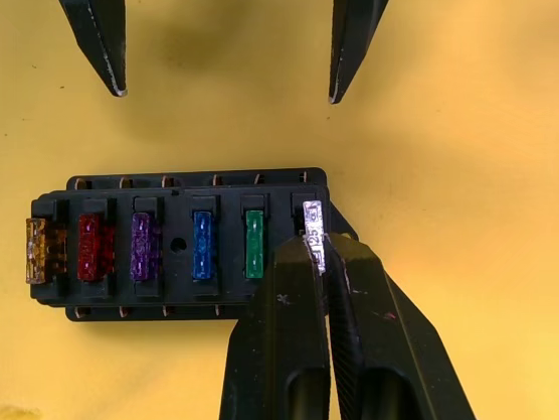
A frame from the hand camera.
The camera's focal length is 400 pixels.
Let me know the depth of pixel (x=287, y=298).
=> 2.7 in
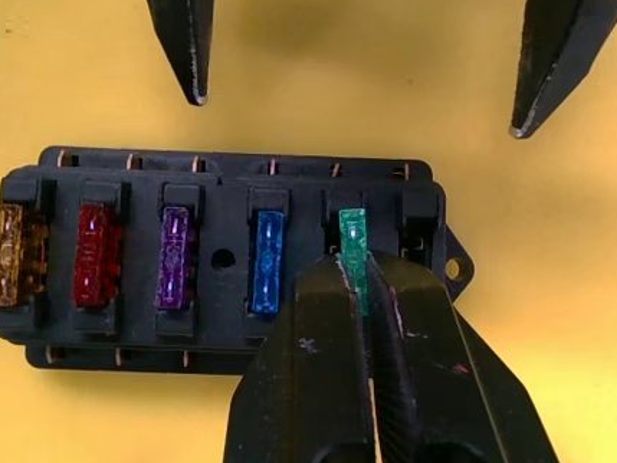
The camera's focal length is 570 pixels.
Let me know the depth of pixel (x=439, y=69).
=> 5.8 in
